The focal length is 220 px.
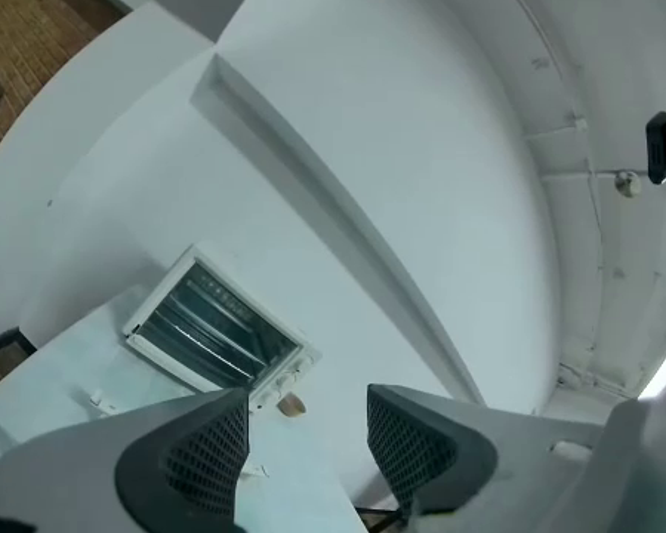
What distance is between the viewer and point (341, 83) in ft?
2.397

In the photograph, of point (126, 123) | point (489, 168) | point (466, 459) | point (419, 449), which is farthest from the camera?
point (489, 168)

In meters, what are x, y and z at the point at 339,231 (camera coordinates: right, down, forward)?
(0.029, -0.150, 0.957)

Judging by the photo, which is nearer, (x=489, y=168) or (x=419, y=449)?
(x=419, y=449)

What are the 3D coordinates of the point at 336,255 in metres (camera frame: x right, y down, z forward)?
(0.016, -0.048, 0.964)

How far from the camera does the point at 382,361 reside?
3.751ft

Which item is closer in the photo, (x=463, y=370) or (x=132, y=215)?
(x=132, y=215)

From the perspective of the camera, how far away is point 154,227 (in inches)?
25.98

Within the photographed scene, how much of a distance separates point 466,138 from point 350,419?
166.5cm

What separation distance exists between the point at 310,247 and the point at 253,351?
46.8 cm

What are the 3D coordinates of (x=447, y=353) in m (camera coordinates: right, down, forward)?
(0.744, 0.550, 1.314)

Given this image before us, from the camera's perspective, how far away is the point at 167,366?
0.385 metres

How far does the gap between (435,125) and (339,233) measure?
2.318ft

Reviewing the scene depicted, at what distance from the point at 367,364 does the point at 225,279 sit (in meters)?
0.930

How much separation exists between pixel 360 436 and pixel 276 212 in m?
1.347

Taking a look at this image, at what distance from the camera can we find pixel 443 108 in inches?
37.30

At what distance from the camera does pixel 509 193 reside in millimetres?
1237

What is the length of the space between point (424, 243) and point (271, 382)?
815mm

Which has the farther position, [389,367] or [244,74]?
[389,367]

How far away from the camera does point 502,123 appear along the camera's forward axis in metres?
1.174

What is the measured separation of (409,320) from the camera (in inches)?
46.47

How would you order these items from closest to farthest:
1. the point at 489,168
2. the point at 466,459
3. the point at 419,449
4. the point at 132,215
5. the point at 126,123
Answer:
the point at 466,459 → the point at 419,449 → the point at 126,123 → the point at 132,215 → the point at 489,168

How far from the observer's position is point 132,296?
1.595 feet
